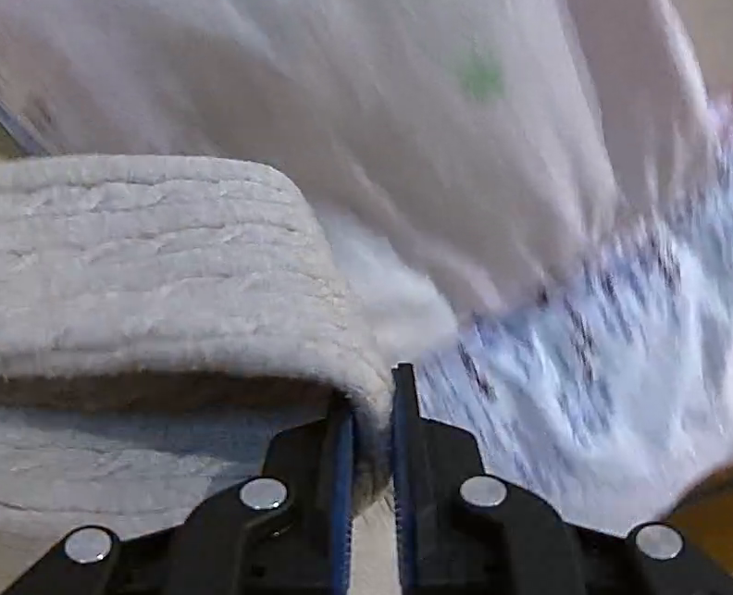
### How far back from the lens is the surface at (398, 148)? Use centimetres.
around 25.2 centimetres

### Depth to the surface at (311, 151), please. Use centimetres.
around 24.8 centimetres

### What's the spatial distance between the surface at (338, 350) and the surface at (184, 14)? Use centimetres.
around 15.4 centimetres

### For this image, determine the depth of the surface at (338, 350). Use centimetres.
around 10.1 centimetres

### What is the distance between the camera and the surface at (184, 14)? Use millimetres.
around 185 millimetres

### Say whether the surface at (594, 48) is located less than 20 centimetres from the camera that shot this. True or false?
false

